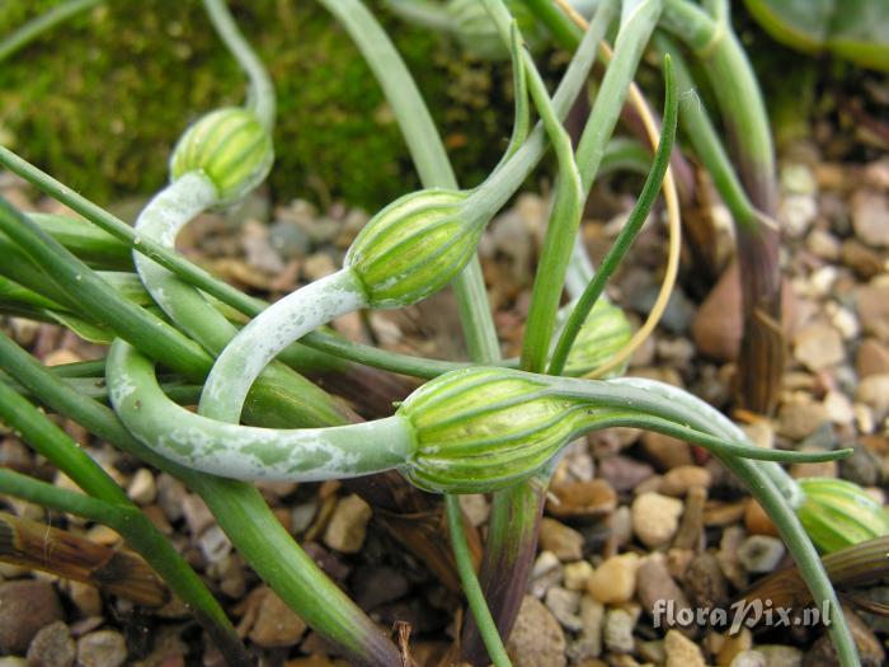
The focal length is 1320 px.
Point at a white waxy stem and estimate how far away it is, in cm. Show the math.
Location: (247, 441)
Endpoints: (112, 403), (401, 464)
Apparent span = sqrt((401 - 112)**2 + (464 - 403)**2) = 295 px
Real span ~ 3.4 cm
Distance from the camera = focal length * real span / apparent span = 1320 * 3.4 / 295 = 15.2 cm
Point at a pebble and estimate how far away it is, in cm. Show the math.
Location: (861, 642)
Endpoints: (805, 653), (879, 640)
Apparent span = sqrt((879 - 805)**2 + (653 - 640)**2) = 75 px
Real span ~ 1.1 cm
Distance from the camera = focal length * real span / apparent span = 1320 * 1.1 / 75 = 19.4 cm
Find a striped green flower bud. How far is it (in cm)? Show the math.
Location: (488, 428)
Endpoints: (417, 444), (597, 410)
Apparent span = sqrt((597 - 417)**2 + (444 - 410)**2) = 183 px
Real span ~ 2.2 cm
Distance from the camera = focal length * real span / apparent span = 1320 * 2.2 / 183 = 15.9 cm
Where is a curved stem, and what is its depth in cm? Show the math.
Location: (625, 231)
Endpoints: (556, 374), (668, 56)
Apparent span = sqrt((668 - 556)**2 + (374 - 56)**2) = 337 px
Real span ~ 4.0 cm
Distance from the camera = focal length * real span / apparent span = 1320 * 4.0 / 337 = 15.7 cm
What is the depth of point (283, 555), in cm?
16.1
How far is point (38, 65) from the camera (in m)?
0.27
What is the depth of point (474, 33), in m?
0.23
